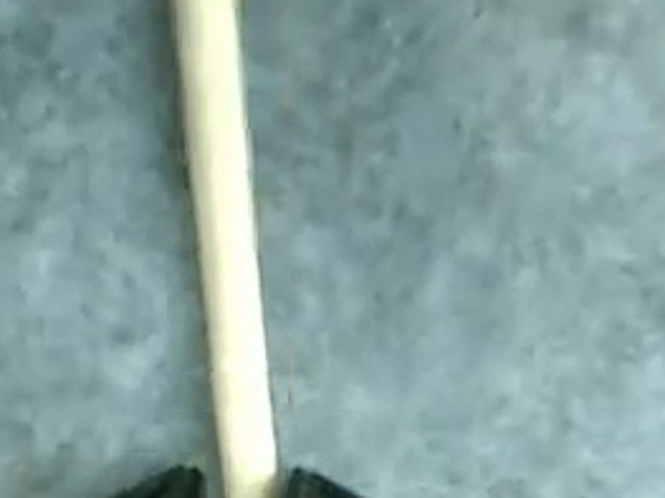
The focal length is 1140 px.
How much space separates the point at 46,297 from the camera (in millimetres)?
115

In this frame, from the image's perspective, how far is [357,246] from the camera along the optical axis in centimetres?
11.6

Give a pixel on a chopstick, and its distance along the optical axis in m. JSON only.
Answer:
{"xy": [221, 142], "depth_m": 0.110}

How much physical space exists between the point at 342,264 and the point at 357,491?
0.03 m

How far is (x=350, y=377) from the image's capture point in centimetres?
12.0

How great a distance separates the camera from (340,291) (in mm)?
117

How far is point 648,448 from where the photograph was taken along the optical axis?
0.405ft

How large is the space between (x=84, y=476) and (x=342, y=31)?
0.177ft

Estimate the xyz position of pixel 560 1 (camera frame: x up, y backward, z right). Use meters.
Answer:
(0.024, -0.112, 0.022)

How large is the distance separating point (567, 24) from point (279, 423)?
5.0 cm

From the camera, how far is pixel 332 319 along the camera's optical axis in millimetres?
118

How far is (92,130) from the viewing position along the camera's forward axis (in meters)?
0.11

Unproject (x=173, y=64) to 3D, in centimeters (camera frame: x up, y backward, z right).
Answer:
(1.8, -11.1, -1.5)

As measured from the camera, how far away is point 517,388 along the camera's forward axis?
0.12 metres
